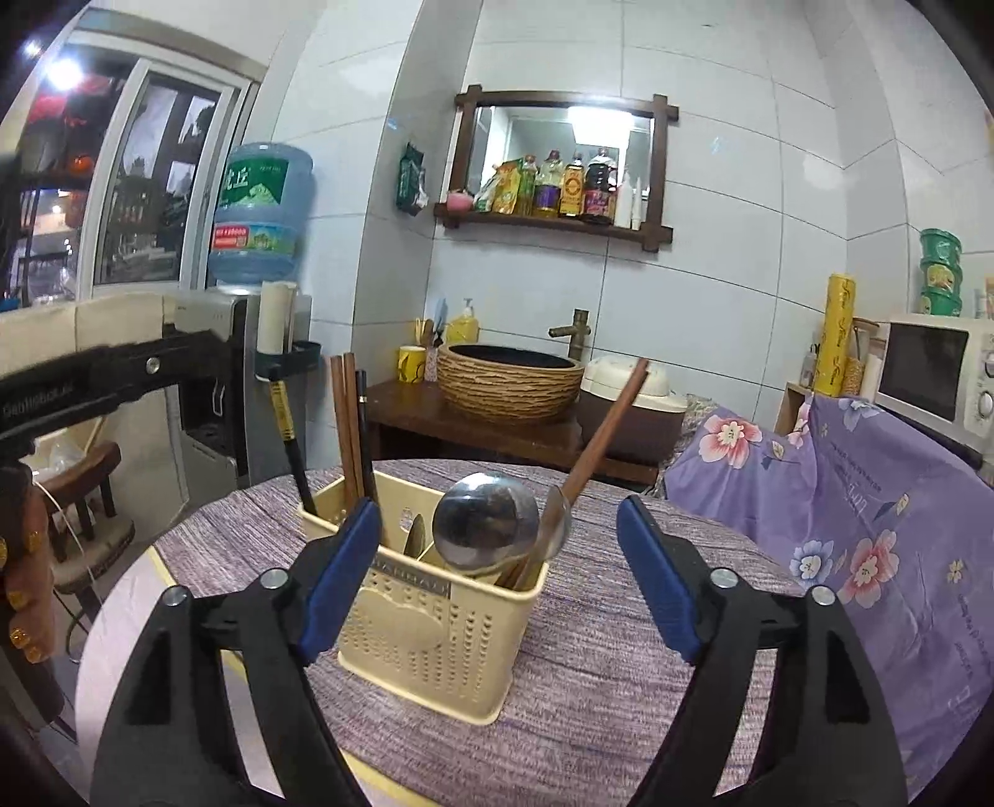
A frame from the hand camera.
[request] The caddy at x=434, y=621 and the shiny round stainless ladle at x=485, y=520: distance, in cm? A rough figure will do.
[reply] They're about 8 centimetres apart.
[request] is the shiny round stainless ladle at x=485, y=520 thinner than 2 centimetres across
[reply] no
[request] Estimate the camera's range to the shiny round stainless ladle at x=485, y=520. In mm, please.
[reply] I'd say 154 millimetres.
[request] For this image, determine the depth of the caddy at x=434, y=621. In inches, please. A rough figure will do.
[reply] Roughly 7 inches.
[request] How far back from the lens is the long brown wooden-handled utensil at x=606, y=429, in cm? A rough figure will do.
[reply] It's 20 centimetres away.
